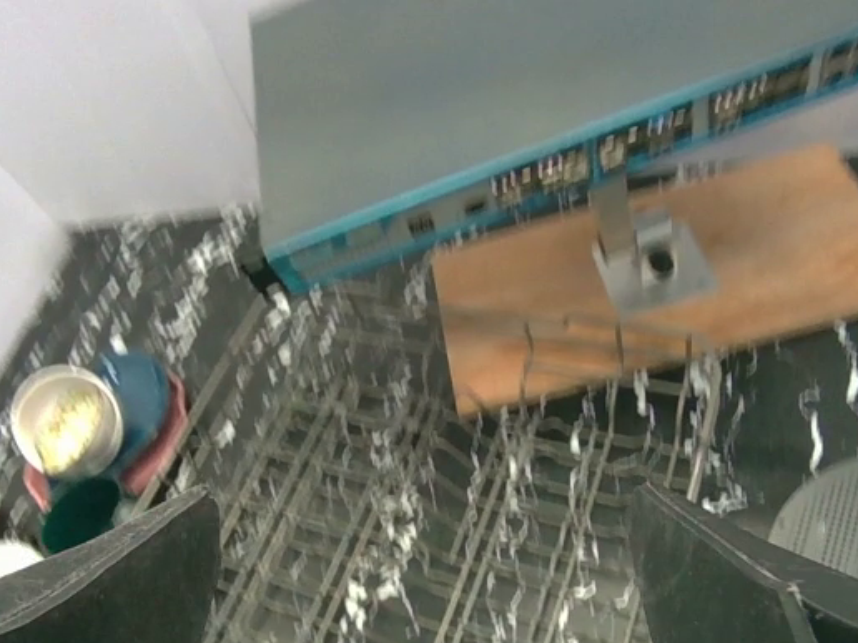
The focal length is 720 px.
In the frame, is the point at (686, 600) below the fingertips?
yes

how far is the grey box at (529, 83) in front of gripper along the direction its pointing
0.360m

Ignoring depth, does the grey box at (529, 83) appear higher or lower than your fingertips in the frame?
higher

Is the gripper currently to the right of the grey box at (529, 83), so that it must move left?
no

